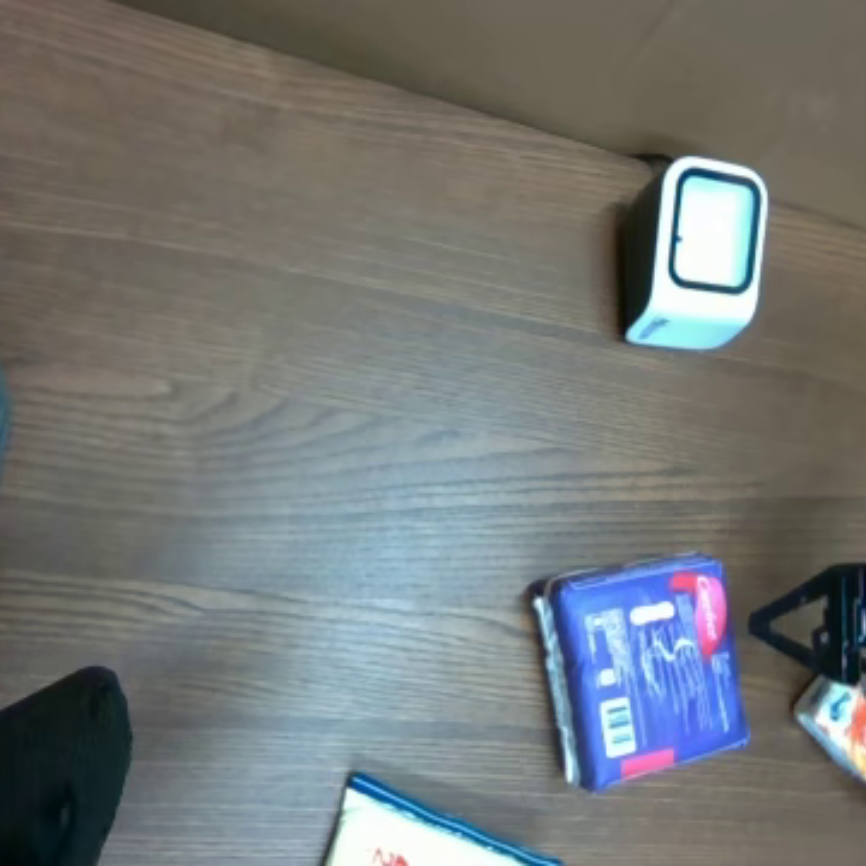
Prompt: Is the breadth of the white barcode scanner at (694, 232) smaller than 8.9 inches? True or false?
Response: true

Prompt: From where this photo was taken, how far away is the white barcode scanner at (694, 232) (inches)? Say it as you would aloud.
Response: twenty-two inches

